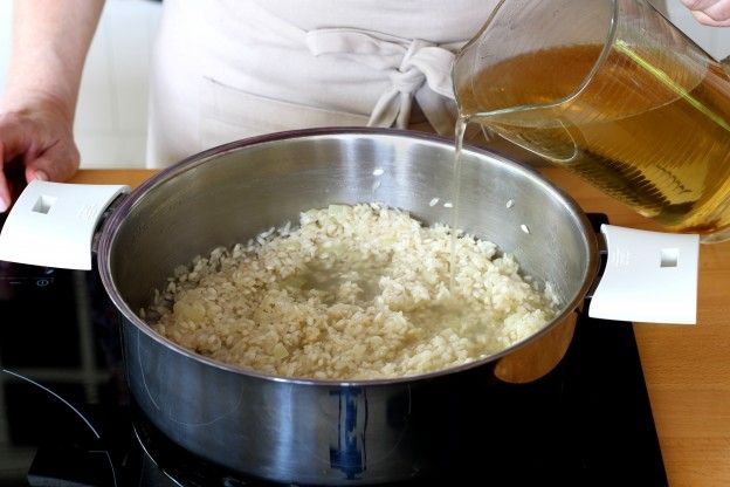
1. I need the length of the rice in pot at column 350, row 299.
A) 0.247 metres B) 0.157 metres
A
2. Does the white pot handle at column 648, row 278 fit in 0.02 metres of space side to side?
A) Yes B) No
B
3. Along the viewing direction, how far away is the white pot handle at column 648, row 278?
A) 0.760 metres B) 1.394 metres C) 4.695 metres D) 2.558 metres
A
